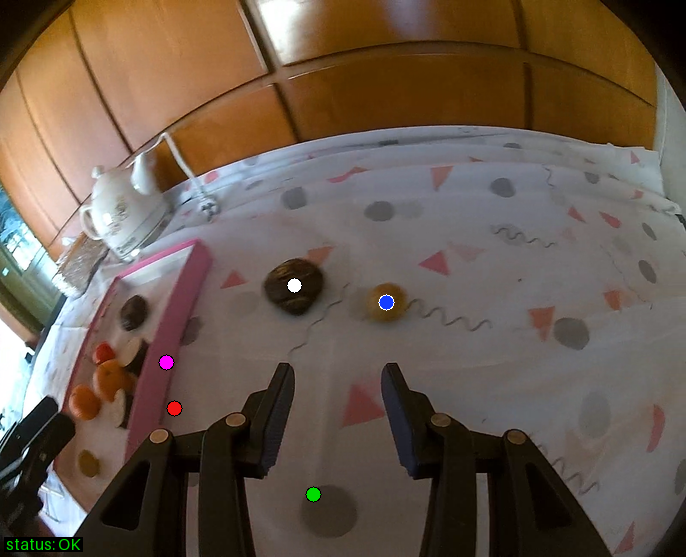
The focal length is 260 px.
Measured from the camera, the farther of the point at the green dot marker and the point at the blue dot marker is the point at the blue dot marker.
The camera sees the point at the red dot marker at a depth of 6.4 inches.
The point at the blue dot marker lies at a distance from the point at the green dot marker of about 4.8 inches.
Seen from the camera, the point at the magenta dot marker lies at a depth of 7.0 inches.
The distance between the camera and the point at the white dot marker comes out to 7.3 inches.
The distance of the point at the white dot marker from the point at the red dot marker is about 5.4 inches.
